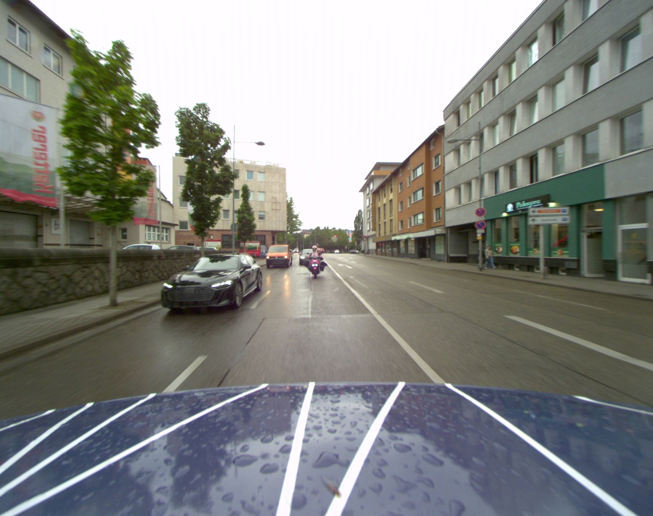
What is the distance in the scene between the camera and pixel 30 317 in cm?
618

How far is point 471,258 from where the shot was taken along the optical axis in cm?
2583

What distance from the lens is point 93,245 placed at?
75.3 feet

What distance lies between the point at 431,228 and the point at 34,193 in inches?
1161

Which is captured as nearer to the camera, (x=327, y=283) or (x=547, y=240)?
(x=327, y=283)

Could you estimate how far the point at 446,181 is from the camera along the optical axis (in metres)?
25.5

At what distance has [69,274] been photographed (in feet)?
24.3

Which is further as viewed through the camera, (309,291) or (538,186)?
(538,186)

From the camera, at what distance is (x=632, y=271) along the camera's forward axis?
12.2 m

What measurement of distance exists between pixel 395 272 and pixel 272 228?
30873 mm

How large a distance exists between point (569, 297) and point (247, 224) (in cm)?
1824

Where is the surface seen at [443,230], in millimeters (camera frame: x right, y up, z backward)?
(11153, 2689, -26085)

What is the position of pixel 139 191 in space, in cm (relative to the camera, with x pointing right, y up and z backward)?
(-517, 184, -699)

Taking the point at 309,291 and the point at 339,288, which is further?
the point at 339,288

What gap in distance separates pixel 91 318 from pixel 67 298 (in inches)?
90.0

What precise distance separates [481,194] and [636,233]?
9889 mm

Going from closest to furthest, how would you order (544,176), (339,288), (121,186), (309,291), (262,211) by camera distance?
(121,186) < (309,291) < (339,288) < (544,176) < (262,211)

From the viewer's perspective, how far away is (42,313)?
258 inches

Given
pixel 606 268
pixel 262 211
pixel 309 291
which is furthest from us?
pixel 262 211

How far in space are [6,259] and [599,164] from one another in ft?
68.5

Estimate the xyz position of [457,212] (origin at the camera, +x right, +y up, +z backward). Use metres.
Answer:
(11.35, 4.03, -23.73)

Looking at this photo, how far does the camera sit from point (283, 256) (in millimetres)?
21715

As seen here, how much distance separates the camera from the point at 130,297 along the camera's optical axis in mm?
8818
